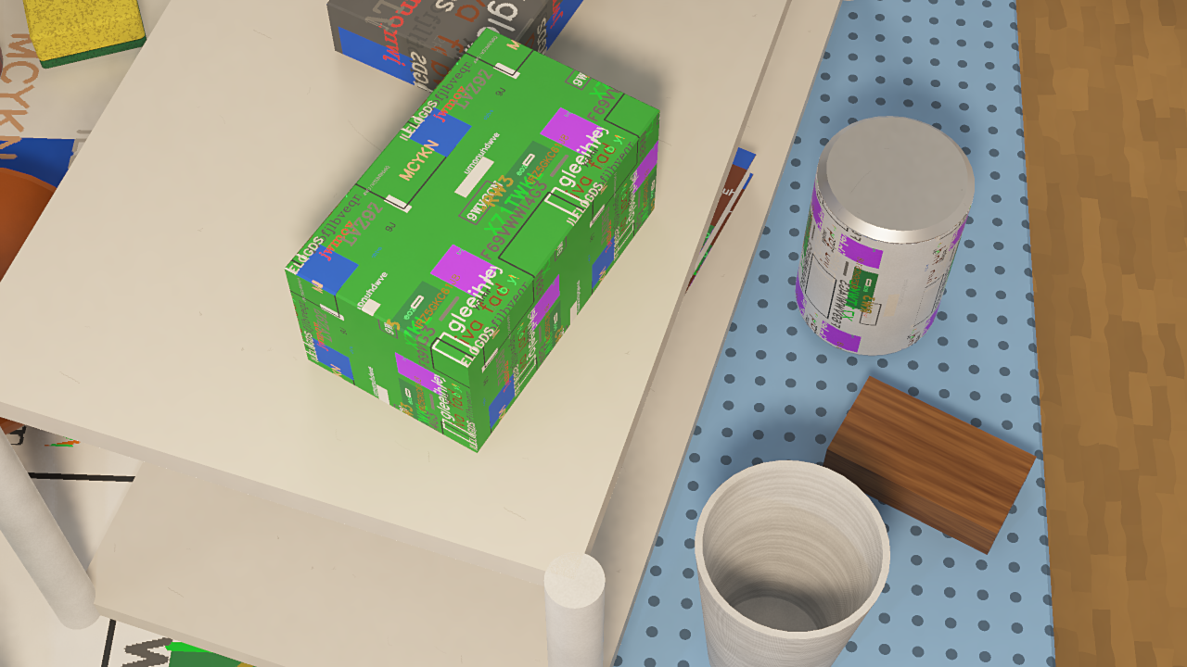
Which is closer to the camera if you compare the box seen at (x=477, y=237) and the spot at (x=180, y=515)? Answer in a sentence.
Between the box seen at (x=477, y=237) and the spot at (x=180, y=515), the lens is nearest to the box seen at (x=477, y=237).

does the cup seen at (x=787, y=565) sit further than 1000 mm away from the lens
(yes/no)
No

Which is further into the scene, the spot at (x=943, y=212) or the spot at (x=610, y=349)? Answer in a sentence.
Looking at the spot at (x=943, y=212) and the spot at (x=610, y=349), the one further back is the spot at (x=943, y=212).

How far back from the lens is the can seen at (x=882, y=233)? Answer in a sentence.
The can seen at (x=882, y=233) lies at roughly 820 mm from the camera.

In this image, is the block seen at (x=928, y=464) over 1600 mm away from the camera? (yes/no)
No

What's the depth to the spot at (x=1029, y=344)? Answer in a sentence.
By my estimate, the spot at (x=1029, y=344) is 916 mm from the camera.

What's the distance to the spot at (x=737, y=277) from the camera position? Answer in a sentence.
The distance from the camera to the spot at (x=737, y=277) is 918 mm.

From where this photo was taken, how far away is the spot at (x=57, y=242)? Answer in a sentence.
The spot at (x=57, y=242) has a depth from the camera of 687 mm.

